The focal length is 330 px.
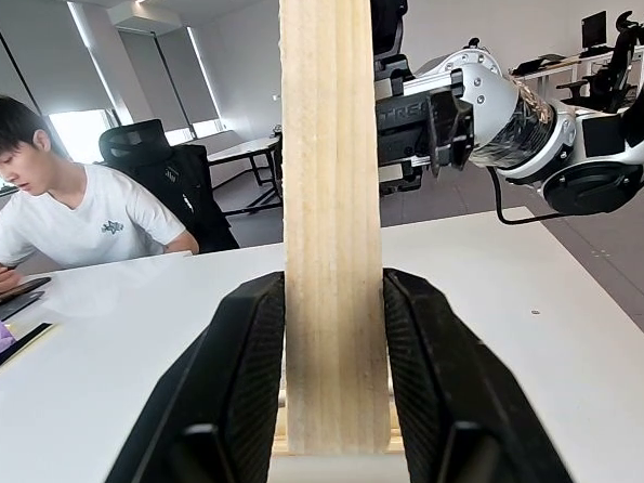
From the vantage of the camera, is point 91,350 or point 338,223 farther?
point 91,350

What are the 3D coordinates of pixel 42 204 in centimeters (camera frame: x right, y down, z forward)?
(-81.9, -10.8, 97.4)

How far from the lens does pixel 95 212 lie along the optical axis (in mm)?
1005

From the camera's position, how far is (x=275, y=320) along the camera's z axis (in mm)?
82

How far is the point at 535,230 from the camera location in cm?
52.0

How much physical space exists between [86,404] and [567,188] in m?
0.581

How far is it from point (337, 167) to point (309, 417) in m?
0.071

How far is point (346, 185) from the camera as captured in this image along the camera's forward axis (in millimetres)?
95

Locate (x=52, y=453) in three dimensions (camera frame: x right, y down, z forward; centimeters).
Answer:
(-28.8, 22.6, 33.8)

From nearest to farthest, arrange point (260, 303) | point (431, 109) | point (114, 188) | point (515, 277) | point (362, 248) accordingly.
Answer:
point (260, 303), point (362, 248), point (431, 109), point (515, 277), point (114, 188)

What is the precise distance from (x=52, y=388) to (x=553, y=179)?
65.3cm

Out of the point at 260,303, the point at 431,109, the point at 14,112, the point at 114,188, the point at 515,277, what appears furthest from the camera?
the point at 114,188

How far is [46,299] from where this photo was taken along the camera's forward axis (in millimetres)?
767

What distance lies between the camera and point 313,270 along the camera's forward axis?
3.63 inches

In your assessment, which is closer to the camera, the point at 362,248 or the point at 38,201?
the point at 362,248

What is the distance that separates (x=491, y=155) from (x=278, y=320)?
0.860ft

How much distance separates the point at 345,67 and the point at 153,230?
1101mm

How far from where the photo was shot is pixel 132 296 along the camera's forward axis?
2.179 ft

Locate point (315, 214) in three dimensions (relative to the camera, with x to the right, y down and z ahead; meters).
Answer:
(-0.002, -0.007, 0.094)

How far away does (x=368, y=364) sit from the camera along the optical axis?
88mm

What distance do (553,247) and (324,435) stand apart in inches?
19.75

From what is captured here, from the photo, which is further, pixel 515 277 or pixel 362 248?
pixel 515 277

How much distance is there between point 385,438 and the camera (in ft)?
0.288
